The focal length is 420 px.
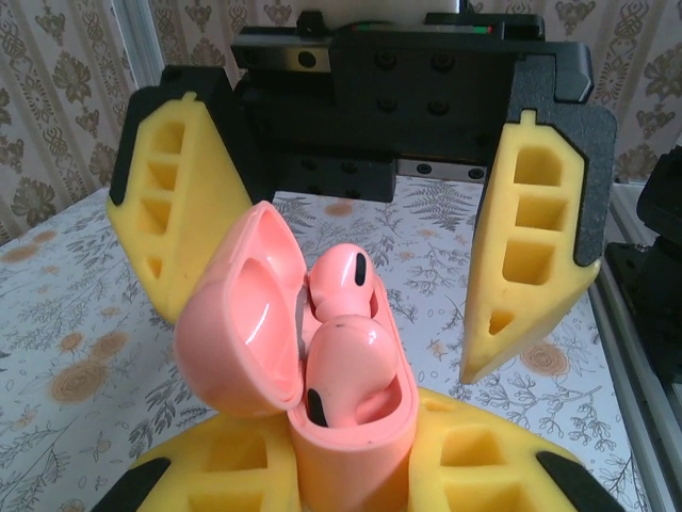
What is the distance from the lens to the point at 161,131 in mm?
121

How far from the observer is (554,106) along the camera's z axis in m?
0.10

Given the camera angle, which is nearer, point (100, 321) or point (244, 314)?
point (244, 314)

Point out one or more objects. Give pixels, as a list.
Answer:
- lid [241, 321]

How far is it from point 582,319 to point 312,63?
0.38m

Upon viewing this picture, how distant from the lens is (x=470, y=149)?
0.14 meters

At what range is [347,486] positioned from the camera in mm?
62

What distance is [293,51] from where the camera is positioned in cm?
13.2

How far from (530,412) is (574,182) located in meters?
0.27

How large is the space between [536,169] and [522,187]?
10 millimetres

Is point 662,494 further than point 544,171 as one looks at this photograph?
Yes

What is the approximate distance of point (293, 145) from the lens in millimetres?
160

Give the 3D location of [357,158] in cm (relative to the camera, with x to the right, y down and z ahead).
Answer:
(0.5, -3.6, 15.3)

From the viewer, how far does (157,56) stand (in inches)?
28.69

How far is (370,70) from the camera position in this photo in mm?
124

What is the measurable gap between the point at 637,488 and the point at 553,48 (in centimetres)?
29.5

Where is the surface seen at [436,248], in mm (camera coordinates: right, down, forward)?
(111, -10, 503)

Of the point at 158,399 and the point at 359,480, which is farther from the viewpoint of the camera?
the point at 158,399
